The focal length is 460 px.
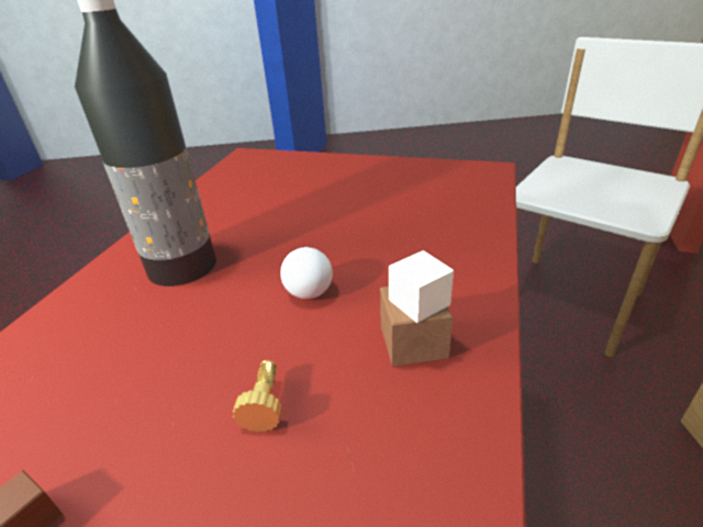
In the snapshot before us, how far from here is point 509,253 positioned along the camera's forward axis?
0.58m

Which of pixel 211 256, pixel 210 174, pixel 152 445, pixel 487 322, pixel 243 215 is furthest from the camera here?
pixel 210 174

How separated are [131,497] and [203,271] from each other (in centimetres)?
28.4

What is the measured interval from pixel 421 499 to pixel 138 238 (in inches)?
16.06

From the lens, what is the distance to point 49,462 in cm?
37.0

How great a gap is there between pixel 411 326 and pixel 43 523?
311mm

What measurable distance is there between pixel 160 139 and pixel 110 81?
68 mm

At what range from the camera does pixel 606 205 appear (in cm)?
133.7

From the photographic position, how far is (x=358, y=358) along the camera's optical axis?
0.45 m

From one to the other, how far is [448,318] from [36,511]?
13.43 inches

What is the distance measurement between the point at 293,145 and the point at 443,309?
237.8 cm

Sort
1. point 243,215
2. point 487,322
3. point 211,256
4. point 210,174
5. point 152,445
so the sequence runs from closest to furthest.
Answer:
point 152,445 → point 487,322 → point 211,256 → point 243,215 → point 210,174

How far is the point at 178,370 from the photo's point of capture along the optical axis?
0.45 metres

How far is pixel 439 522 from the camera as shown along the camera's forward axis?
31.6 cm

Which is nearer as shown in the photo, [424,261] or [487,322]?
[424,261]

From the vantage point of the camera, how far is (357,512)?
1.064 feet

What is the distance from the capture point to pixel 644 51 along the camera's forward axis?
4.427 feet

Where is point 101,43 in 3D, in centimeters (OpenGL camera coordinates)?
(-23.2, 20.4, -42.3)

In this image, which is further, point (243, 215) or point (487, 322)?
point (243, 215)

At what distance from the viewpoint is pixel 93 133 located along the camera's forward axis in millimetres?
464

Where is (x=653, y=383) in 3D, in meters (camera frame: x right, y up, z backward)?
(0.904, -0.361, -1.366)

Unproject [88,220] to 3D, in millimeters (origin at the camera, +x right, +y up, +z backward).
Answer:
(-1408, 232, -2439)
